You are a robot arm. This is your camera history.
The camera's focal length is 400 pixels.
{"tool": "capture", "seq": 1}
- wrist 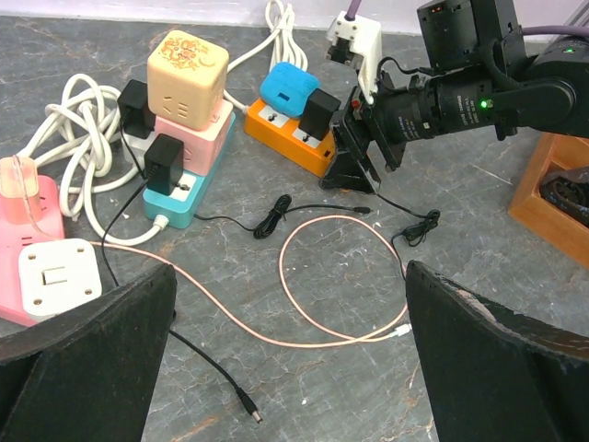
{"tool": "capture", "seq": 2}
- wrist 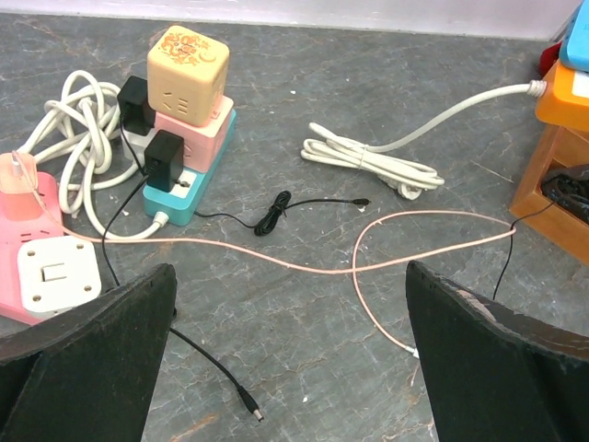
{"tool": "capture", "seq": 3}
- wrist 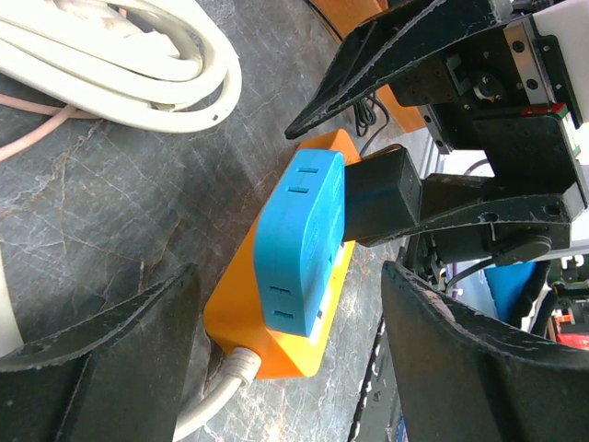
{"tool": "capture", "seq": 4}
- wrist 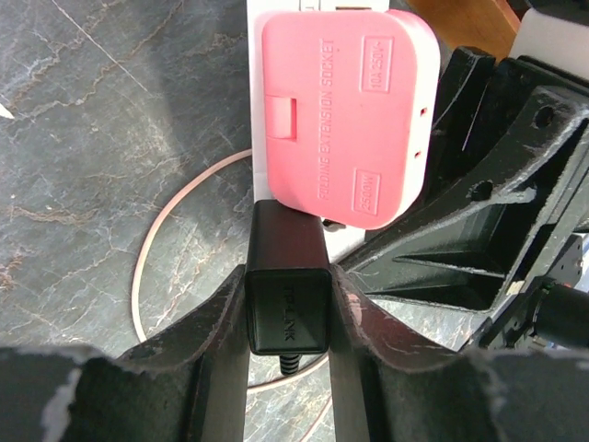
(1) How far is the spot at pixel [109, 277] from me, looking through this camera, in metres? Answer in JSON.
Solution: {"estimate_m": 0.176}
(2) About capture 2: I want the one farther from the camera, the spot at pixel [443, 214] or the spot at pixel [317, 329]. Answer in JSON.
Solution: {"estimate": "spot at pixel [443, 214]"}
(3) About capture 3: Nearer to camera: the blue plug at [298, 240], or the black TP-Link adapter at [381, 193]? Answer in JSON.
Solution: {"estimate": "blue plug"}
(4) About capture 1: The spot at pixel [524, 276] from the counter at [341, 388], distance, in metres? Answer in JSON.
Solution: {"estimate_m": 0.286}
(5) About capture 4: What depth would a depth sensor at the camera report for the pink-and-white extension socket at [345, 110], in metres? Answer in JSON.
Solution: {"estimate_m": 0.118}
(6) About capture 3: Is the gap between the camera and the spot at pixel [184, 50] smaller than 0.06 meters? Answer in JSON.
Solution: {"estimate": false}
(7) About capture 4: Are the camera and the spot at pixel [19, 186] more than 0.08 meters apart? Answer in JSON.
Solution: {"estimate": true}
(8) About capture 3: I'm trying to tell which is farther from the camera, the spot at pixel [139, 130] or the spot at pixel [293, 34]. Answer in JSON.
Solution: {"estimate": "spot at pixel [293, 34]"}
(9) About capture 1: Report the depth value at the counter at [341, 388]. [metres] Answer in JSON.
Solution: {"estimate_m": 0.375}
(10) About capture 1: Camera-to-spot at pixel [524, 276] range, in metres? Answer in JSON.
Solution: {"estimate_m": 0.494}
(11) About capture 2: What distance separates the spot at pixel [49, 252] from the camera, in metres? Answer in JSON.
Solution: {"estimate_m": 0.326}
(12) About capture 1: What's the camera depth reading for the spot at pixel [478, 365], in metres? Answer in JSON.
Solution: {"estimate_m": 0.091}
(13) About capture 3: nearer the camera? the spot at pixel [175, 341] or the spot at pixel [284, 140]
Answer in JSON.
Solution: {"estimate": "spot at pixel [175, 341]"}
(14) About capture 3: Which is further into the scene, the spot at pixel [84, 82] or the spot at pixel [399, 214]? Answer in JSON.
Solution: {"estimate": "spot at pixel [399, 214]"}
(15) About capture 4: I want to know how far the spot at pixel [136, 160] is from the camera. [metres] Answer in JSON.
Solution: {"estimate_m": 0.172}
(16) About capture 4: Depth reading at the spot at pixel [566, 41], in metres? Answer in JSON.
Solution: {"estimate_m": 0.156}
